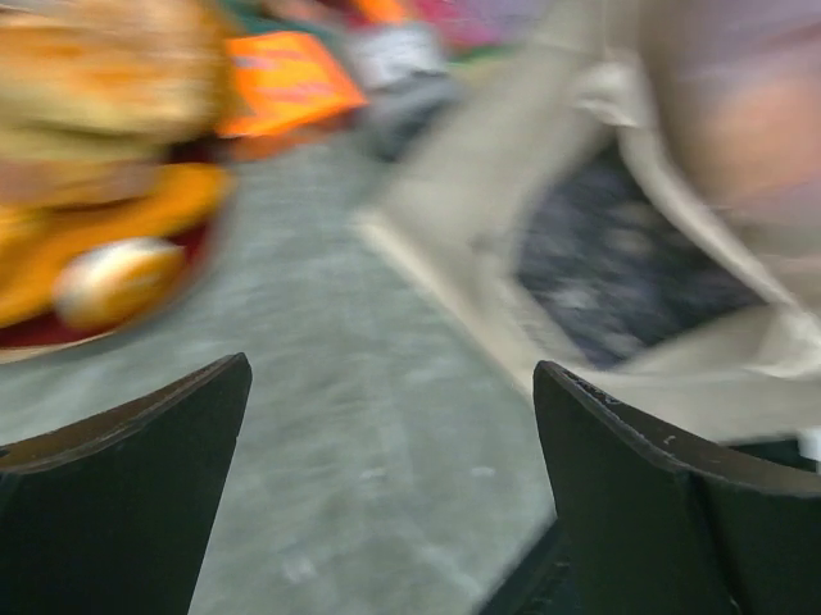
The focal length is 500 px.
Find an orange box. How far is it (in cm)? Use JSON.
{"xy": [298, 95], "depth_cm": 48.6}
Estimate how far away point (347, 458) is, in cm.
39.7
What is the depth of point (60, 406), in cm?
32.4
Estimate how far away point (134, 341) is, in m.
0.361
